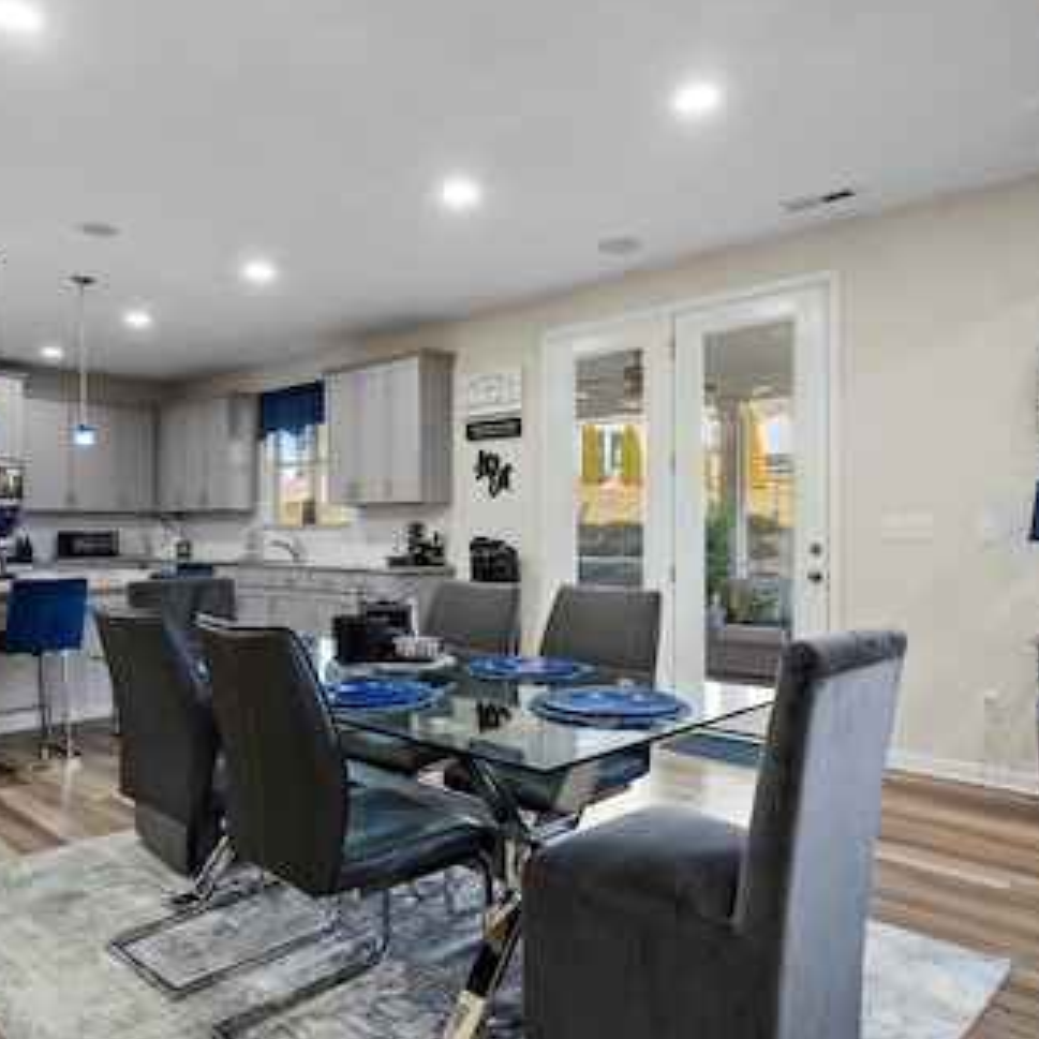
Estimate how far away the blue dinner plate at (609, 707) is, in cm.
217.0
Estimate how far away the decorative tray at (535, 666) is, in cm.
273.4
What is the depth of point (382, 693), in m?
2.304
